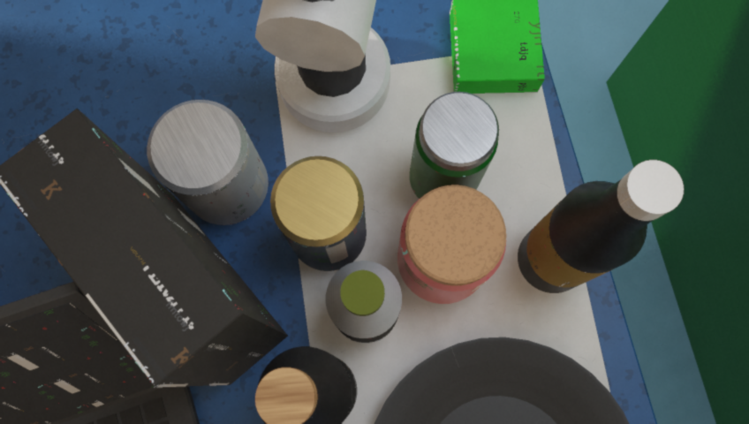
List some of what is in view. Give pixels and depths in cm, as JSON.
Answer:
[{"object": "bottle", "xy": [597, 227], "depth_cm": 43.4}]

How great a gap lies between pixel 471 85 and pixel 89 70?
349 millimetres

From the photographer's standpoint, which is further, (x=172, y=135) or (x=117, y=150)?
(x=172, y=135)

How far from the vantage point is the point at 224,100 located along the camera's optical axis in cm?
64.0

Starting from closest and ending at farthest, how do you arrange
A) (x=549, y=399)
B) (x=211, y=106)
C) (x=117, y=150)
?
(x=117, y=150) → (x=211, y=106) → (x=549, y=399)

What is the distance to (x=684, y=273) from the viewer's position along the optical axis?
4.121 feet

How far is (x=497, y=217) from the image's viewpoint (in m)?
0.50

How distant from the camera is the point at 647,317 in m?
1.30

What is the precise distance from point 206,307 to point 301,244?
0.11m

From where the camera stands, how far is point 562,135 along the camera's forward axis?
24.84 inches

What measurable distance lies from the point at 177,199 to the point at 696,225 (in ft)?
2.96

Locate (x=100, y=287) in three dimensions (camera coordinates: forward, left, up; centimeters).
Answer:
(39.5, 15.4, -4.2)

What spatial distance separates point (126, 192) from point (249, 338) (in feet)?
0.42

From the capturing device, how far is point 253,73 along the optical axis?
2.120ft

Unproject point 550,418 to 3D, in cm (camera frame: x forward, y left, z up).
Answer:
(57.0, -14.3, -16.7)

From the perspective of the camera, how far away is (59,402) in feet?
1.73

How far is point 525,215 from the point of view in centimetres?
61.4
